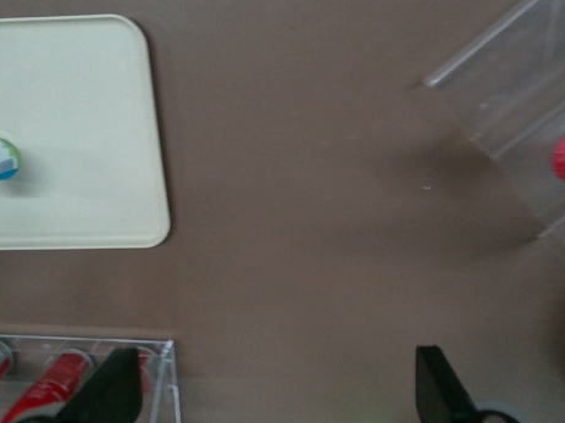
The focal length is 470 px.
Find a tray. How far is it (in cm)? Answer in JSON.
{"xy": [60, 92], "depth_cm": 52.2}
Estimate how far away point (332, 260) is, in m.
0.58
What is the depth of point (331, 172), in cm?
54.4
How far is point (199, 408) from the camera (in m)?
0.65
